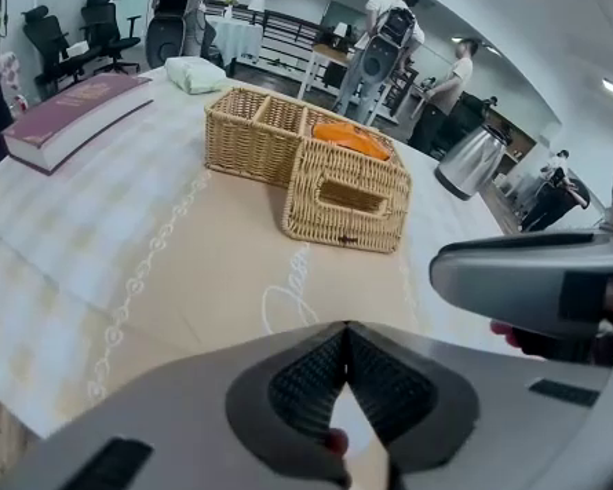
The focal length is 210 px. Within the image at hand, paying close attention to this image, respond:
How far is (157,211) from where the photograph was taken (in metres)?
0.233

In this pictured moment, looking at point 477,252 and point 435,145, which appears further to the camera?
point 435,145

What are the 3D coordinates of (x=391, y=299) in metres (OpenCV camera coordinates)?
(0.109, 0.074, 0.254)

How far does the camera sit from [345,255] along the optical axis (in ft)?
0.904

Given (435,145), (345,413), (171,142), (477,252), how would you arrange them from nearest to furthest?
(477,252), (345,413), (171,142), (435,145)

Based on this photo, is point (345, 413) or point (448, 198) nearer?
point (345, 413)

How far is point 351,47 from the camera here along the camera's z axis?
2.074 m

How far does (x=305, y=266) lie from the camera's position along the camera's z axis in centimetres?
25.0

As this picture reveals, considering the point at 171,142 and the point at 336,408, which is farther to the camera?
the point at 171,142

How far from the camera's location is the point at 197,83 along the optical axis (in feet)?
1.290

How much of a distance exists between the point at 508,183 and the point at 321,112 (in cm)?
552.1

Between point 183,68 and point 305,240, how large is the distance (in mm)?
521

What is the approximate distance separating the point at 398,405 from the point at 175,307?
7.80 inches

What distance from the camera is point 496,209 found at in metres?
2.540

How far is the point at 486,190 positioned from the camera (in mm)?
2919

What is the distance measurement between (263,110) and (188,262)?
23.4cm

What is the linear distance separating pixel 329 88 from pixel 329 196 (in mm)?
3623

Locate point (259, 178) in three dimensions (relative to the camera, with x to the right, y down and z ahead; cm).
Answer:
(-7.2, -9.8, 30.3)

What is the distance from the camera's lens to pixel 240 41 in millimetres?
1855

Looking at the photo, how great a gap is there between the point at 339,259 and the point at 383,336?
7.21 inches

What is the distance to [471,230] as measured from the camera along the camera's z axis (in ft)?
1.391

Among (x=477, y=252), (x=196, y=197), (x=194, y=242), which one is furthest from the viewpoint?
(x=196, y=197)

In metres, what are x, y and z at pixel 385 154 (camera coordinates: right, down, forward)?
(0.127, -0.149, 0.305)
